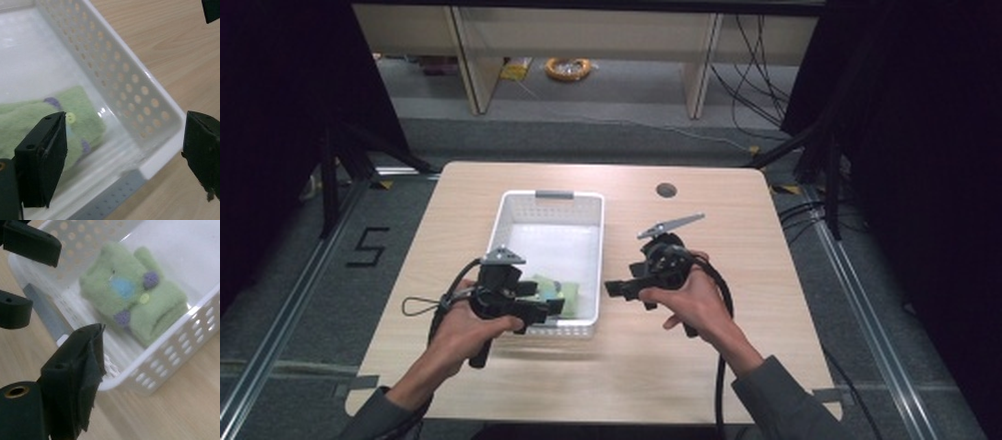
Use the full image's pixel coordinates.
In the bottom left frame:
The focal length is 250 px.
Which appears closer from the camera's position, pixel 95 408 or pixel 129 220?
pixel 95 408

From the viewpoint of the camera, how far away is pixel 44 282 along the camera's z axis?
29.5 centimetres

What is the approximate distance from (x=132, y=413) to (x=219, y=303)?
5.13 inches

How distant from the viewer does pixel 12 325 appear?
163mm

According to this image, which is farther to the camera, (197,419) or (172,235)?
(172,235)

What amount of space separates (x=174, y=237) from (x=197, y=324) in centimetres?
16.1

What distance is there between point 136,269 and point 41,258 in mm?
85

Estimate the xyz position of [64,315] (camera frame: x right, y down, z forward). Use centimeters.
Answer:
(-4.2, -1.4, 25.0)

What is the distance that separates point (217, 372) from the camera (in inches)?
8.50

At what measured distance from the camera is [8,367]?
0.336 meters

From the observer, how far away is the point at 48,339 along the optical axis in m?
0.324

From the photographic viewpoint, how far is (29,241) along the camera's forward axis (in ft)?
0.653

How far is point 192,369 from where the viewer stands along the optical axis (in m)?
0.228

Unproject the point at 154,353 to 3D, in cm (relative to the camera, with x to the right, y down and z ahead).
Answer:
(3.0, 1.6, 16.7)

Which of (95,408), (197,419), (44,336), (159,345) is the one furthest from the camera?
(44,336)

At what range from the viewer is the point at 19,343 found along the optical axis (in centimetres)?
34.5

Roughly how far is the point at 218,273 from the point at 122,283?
0.354 ft
